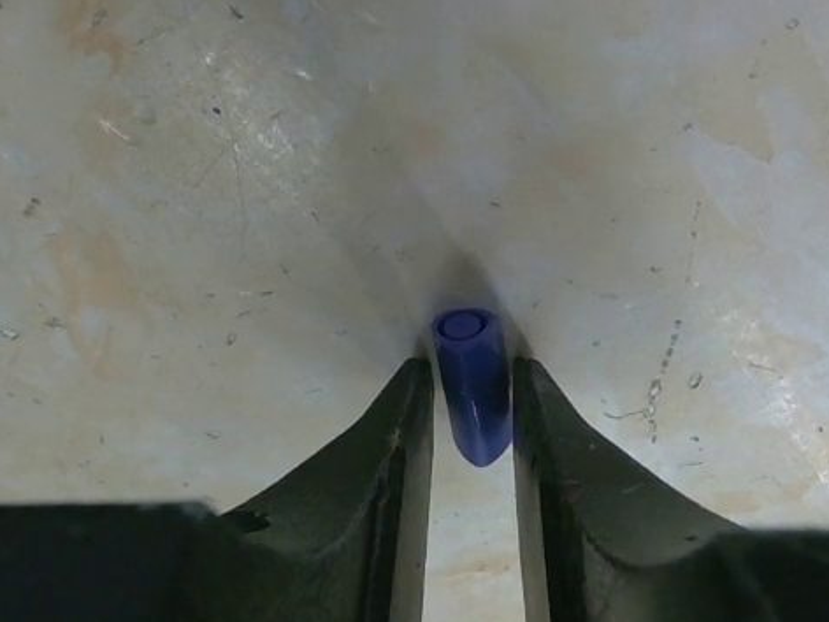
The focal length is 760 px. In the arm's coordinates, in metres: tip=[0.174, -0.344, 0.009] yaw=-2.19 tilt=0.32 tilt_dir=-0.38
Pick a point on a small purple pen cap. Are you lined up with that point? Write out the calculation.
Small purple pen cap: pixel (468, 329)
Spot straight below the gripper: (473, 376)
Gap right in the image ≈ -0.001 m
Gap up in the image ≈ 0.014 m
Image right, in the arm's axes = (cos(yaw), sin(yaw)) = (cos(-2.19), sin(-2.19)) = (-0.580, -0.814)
Image up, in the arm's axes = (-sin(yaw), cos(yaw)) = (0.814, -0.580)
Move = gap right × image right + gap up × image up = -0.001 × (-0.580, -0.814) + 0.014 × (0.814, -0.580) = (0.012, -0.007) m
Goal = tip + move = (0.174, -0.344) + (0.012, -0.007) = (0.186, -0.351) m
Distance to move = √(0.012² + (-0.007)²) = 0.014 m
Lined up (within 0.02 m)? 0.014 < 0.02, so yes
